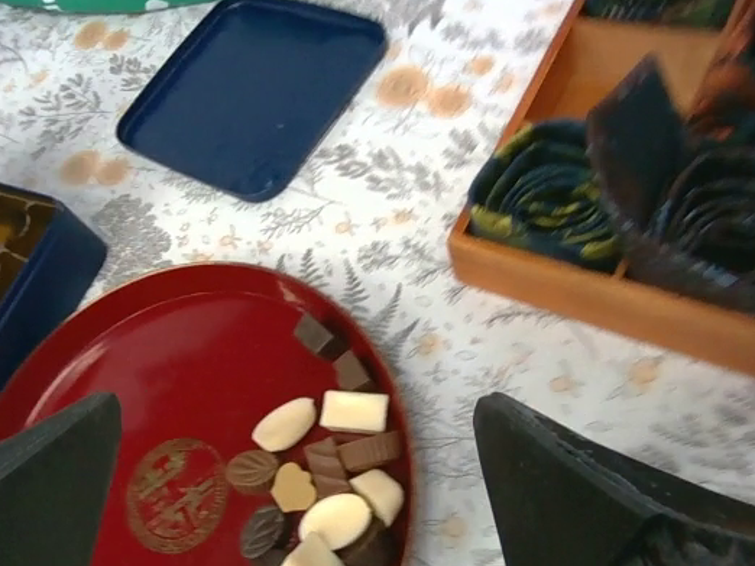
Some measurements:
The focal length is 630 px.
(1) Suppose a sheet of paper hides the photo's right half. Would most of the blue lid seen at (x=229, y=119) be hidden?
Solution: No.
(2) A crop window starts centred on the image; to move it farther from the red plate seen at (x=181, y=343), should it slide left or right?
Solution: Right.
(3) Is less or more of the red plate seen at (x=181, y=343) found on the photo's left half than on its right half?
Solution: More.
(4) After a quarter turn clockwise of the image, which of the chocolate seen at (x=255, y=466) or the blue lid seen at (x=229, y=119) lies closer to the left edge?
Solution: The chocolate.
